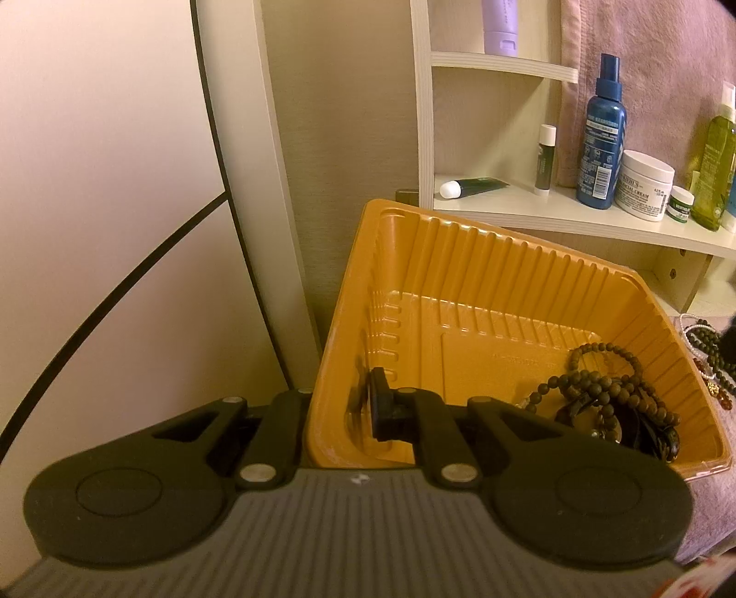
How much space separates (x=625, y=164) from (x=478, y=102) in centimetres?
16.4

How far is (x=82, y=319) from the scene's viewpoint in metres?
0.175

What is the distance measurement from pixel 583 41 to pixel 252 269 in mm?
458

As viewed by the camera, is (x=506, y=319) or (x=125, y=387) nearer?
(x=125, y=387)

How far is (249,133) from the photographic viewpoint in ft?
1.027

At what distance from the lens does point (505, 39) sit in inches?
7.92

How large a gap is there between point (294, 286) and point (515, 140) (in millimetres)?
314

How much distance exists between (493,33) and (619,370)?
0.296 m

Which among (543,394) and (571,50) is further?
(571,50)

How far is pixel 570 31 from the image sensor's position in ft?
0.676

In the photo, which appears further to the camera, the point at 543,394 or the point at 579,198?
the point at 579,198

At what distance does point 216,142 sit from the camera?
315mm

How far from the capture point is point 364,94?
1.019 ft

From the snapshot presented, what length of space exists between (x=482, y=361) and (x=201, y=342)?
26.0cm

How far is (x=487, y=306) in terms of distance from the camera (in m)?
0.272

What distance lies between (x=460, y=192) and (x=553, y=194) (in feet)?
0.345

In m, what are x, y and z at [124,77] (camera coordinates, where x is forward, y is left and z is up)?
(0.177, 0.177, 0.161)

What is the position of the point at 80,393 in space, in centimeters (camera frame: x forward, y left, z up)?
(16.6, 18.6, -6.9)

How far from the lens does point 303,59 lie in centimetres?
28.9

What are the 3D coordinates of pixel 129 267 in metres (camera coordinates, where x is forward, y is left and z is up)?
(0.221, 0.175, 0.017)

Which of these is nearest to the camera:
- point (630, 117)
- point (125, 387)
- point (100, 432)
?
point (100, 432)

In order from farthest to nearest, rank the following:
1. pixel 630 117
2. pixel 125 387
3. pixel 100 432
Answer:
1. pixel 630 117
2. pixel 125 387
3. pixel 100 432

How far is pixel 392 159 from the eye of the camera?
0.354 metres
